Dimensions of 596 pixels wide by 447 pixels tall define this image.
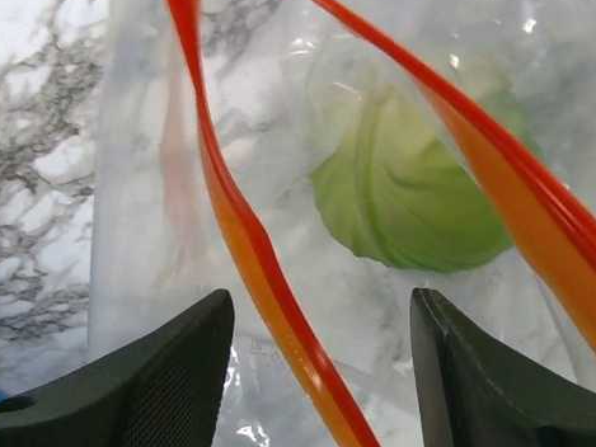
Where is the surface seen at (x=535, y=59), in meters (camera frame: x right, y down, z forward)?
(0.118, -0.081, 0.263)

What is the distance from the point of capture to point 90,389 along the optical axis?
0.084 m

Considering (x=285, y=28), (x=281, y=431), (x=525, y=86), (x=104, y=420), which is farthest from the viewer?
(x=281, y=431)

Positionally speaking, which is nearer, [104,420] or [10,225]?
[104,420]

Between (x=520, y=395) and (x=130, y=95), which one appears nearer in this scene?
(x=520, y=395)

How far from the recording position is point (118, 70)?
305mm

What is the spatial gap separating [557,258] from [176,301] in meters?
0.258

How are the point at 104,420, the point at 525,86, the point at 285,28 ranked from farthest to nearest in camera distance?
the point at 285,28, the point at 525,86, the point at 104,420

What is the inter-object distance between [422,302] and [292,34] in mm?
195

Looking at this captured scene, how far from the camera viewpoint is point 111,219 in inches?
12.33

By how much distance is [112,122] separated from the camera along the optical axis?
0.308m

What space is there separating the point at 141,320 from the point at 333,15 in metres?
0.194

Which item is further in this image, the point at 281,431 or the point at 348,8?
the point at 281,431

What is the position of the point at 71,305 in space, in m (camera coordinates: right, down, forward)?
(-0.127, 0.047, 0.322)

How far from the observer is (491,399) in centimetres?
7.4

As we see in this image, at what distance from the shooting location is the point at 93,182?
12.33 inches

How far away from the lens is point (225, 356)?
140mm

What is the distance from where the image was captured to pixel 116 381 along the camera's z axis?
0.086 m

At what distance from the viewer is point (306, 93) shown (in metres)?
0.286

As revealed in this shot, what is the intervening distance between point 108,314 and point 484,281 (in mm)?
207

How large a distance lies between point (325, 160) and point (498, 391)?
0.215 m

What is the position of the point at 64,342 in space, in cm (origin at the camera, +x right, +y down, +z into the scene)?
(-13.2, 6.8, 32.6)

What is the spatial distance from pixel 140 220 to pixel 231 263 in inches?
2.20
